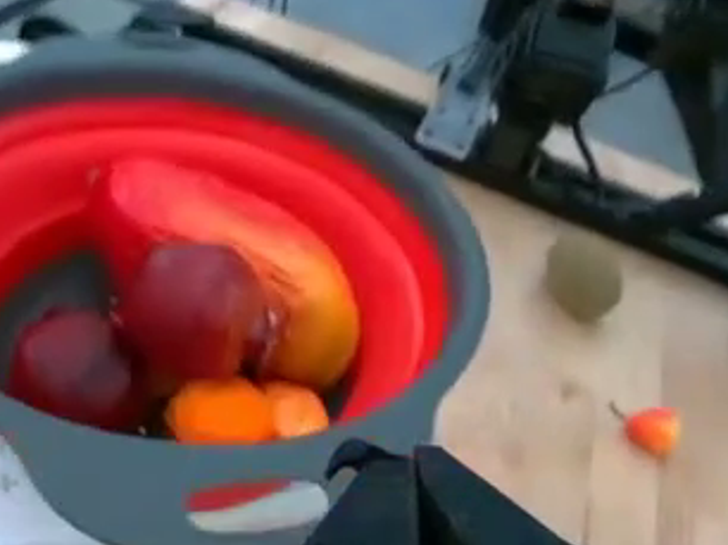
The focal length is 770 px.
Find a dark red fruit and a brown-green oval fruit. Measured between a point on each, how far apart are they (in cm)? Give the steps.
Dark red fruit: pixel (77, 381), depth ≈ 23.6 cm
Brown-green oval fruit: pixel (584, 282), depth ≈ 60.3 cm
Gap across the image ≈ 28.0 cm
Depth gap = 60.3 - 23.6 = 36.7 cm
Total distance = √(gap across the image² + depth gap²) = √(28.0² + 36.7²) = 46.2 cm
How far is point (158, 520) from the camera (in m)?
0.170
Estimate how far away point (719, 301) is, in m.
0.684
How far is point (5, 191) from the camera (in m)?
0.282
